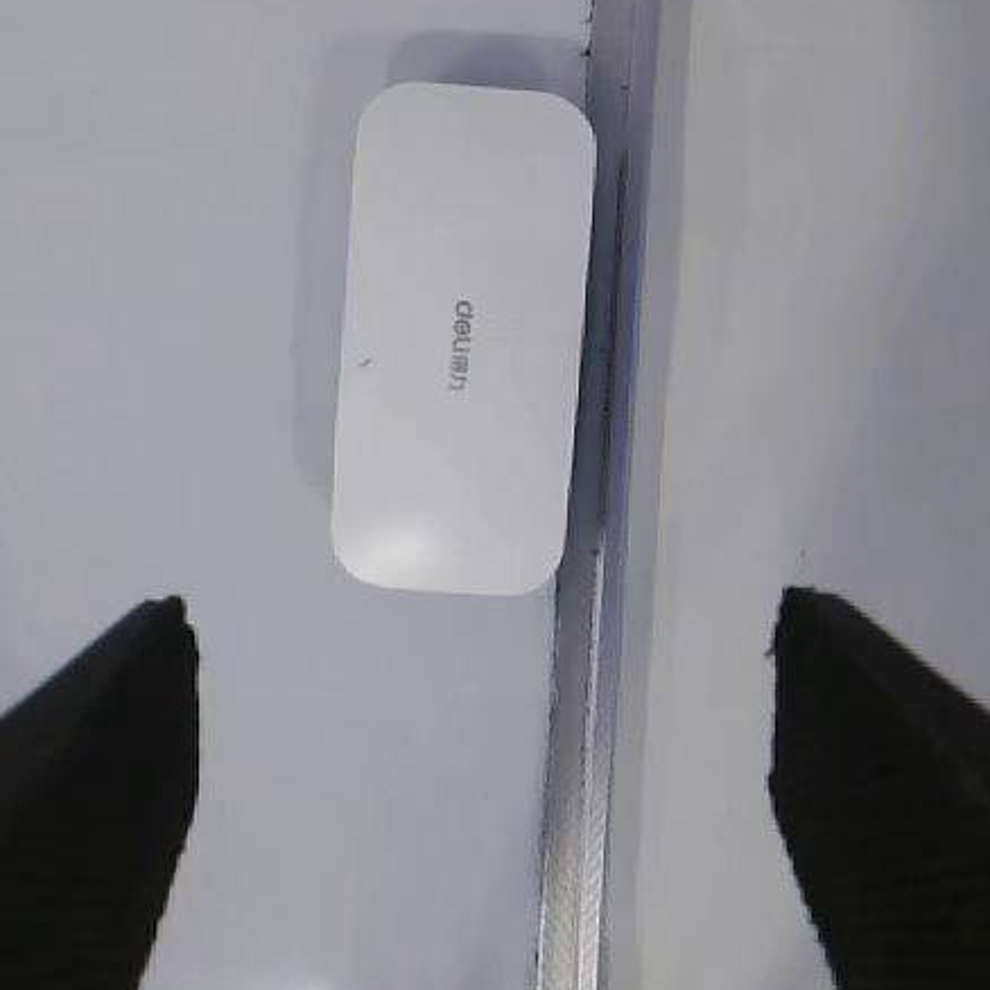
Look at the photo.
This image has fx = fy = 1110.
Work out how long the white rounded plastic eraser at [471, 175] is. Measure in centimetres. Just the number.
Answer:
12.9
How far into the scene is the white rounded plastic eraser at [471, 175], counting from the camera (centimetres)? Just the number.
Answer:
28.1
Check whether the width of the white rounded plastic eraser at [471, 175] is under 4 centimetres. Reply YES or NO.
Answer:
NO
